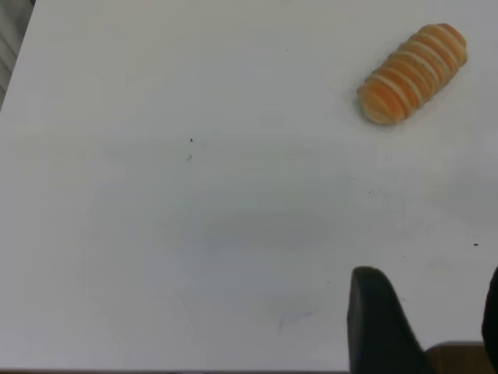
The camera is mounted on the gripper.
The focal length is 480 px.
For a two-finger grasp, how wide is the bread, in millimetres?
61

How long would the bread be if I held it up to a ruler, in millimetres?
142

